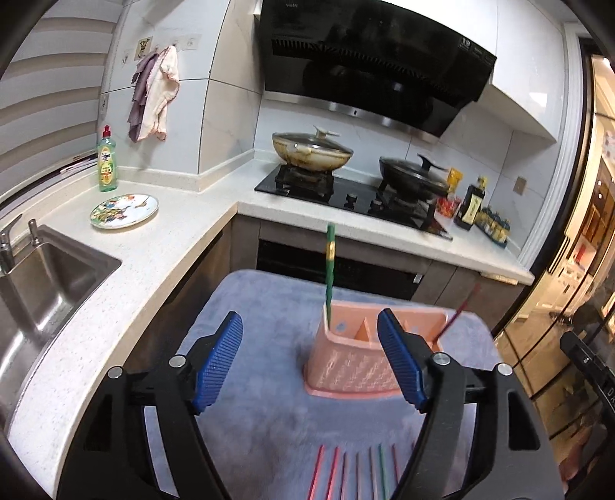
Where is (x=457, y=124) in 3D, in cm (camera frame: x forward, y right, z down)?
(96.4, 81.0, -68.2)

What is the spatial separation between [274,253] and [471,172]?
1.204m

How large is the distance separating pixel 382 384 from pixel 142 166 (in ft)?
2.982

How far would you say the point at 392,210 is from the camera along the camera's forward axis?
88.1cm

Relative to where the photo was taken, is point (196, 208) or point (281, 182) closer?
point (196, 208)

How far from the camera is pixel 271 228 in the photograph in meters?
0.727

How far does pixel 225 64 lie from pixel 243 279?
0.657 m

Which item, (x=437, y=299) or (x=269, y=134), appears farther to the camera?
(x=269, y=134)

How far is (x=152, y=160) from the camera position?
0.628 meters

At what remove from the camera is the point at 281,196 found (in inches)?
30.35

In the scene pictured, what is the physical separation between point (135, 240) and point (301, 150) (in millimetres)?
566

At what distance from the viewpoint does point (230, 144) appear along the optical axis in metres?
0.827

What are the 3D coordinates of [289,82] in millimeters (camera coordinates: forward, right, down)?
(875, -84, -755)

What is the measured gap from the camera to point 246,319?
0.412 meters

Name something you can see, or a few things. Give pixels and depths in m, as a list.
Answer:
- pink holder [348,360]: 0.258 m

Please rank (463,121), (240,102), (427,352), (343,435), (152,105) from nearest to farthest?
(427,352), (343,435), (152,105), (240,102), (463,121)

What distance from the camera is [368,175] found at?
3.851 feet

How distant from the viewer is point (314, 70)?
804 mm
